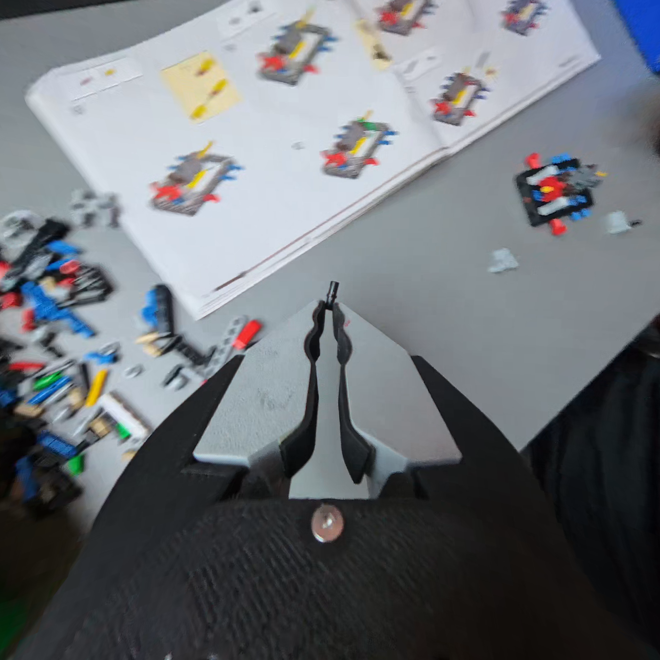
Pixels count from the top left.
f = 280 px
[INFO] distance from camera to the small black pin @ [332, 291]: 0.152 m
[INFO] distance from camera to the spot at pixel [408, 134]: 0.239 m
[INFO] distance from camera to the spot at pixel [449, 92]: 0.268 m
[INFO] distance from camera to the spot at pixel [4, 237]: 0.179 m
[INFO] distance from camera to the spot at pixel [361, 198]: 0.231 m
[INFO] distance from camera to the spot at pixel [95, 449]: 0.182 m
